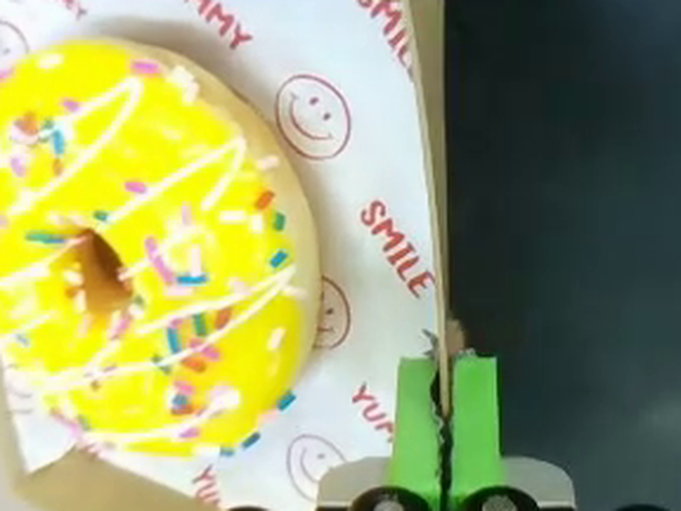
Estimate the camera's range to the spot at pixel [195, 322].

Somewhere near 16.2 centimetres.

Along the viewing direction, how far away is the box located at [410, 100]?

Approximately 15.0 centimetres.

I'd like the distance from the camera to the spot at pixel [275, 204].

Its depth is about 14.9 centimetres.

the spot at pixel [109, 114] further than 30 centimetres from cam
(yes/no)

no

